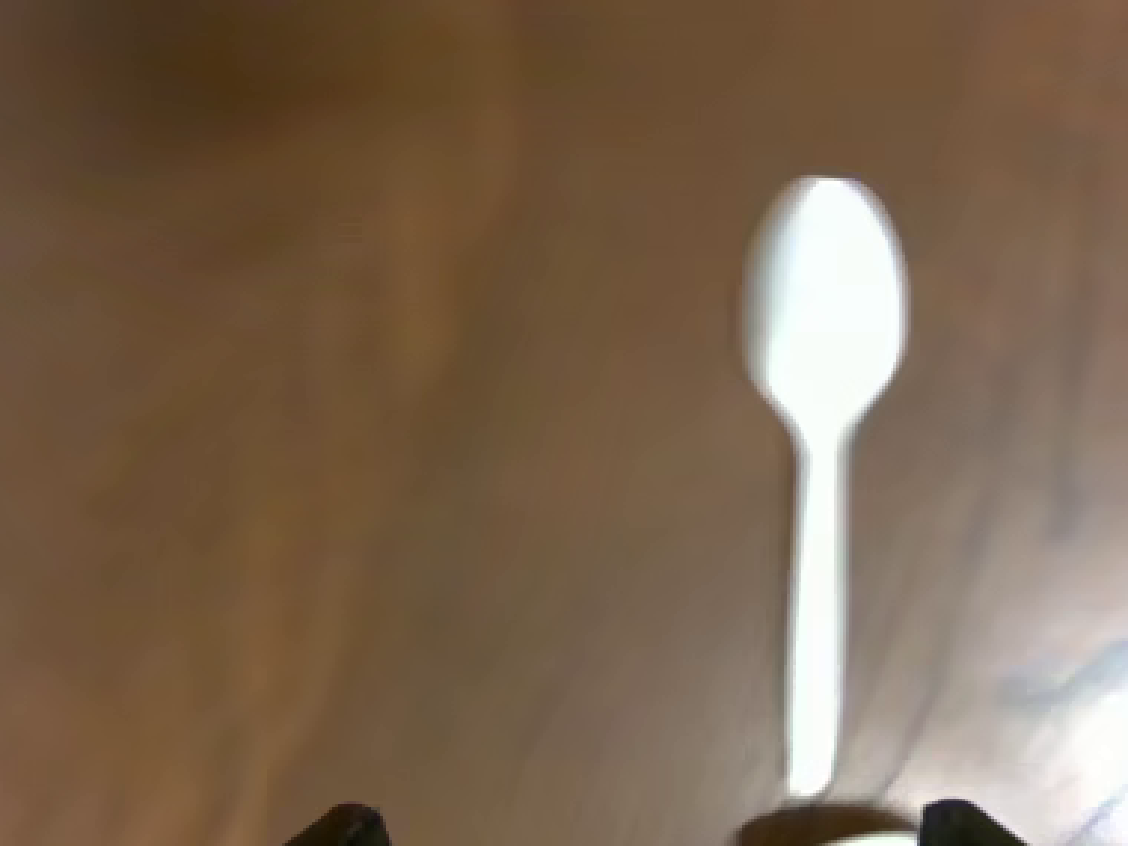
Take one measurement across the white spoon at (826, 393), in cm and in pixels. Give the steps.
True span ≈ 17.0 cm
Edges: (826, 179), (826, 785)
Span in pixels = 785 − 179 = 606 px
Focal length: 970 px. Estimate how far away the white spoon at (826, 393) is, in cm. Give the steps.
Distance from the camera = focal length × true span / span in pixels = 970 × 17.0 / 606 = 27.2 cm
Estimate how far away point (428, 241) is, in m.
0.261
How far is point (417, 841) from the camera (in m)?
0.296
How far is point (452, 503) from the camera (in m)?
0.275
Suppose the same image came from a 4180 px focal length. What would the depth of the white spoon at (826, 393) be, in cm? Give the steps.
Distance from the camera = focal length × true span / span in pixels = 4180 × 17.0 / 606 = 117.3 cm
